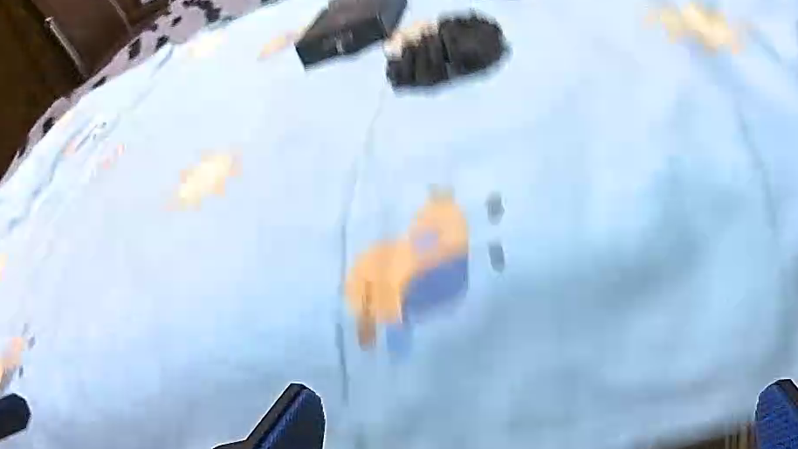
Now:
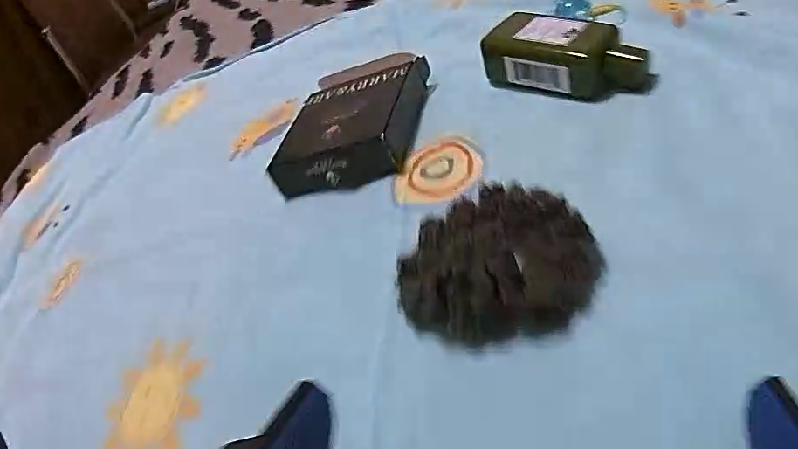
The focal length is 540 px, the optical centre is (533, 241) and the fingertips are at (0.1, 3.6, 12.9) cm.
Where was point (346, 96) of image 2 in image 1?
[350, 2]
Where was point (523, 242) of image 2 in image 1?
[461, 30]
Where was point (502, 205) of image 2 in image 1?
[450, 20]
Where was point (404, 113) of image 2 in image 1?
[392, 8]
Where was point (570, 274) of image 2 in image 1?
[488, 46]
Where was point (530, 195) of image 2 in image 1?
[467, 18]
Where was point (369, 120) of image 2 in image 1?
[368, 10]
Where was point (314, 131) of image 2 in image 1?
[330, 21]
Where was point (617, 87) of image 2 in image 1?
out of view
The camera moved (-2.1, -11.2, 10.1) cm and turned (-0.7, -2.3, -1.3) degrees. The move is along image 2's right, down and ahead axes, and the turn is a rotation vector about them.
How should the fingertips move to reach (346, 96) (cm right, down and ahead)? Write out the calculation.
Same point in image 1: (350, 2)
Lens distortion: too large to triangulate
Depth: about 27.0 cm
Right of the camera: about -10.1 cm
Down from the camera: about -7.8 cm
From the fingertips = (right, down, depth) - fingertips = (-10.1, -7.8, 27.0) - (0.1, 3.6, 12.9) = (-10.2, -11.4, 14.1) cm
Would the fingertips close on that exact spot? no
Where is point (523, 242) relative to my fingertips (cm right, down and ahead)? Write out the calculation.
Same point in image 1: (461, 30)
Lens distortion: too large to triangulate
Depth: about 15.9 cm
Right of the camera = (x - centre x) * depth / focal length = (523 - 533) * 15.9 / 540 = -0.3 cm
Down from the camera = (y - centre y) * depth / focal length = (242 - 241) * 15.9 / 540 = 0.0 cm
From the fingertips = (right, down, depth) - fingertips = (-0.3, 0.0, 15.9) - (0.1, 3.6, 12.9) = (-0.4, -3.6, 3.0) cm
Would the fingertips close on that exact spot? no
